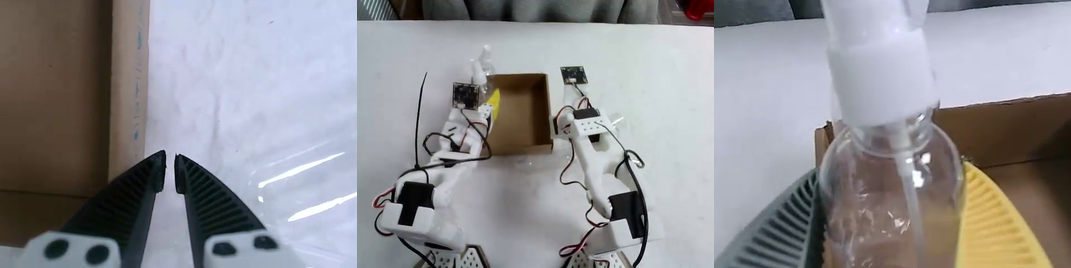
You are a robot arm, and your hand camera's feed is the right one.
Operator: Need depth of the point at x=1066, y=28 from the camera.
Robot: 35.0 centimeters
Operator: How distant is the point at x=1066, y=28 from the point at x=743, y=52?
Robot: 31.6 centimeters
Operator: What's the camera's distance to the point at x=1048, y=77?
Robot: 29.9 centimeters
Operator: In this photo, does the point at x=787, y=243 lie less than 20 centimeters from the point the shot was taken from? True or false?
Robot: true
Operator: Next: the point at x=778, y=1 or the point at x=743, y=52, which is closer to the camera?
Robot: the point at x=743, y=52
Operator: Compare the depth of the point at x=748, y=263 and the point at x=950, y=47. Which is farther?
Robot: the point at x=950, y=47
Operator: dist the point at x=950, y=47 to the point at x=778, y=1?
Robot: 20.3 centimeters
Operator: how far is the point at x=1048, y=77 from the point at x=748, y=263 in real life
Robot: 28.2 centimeters
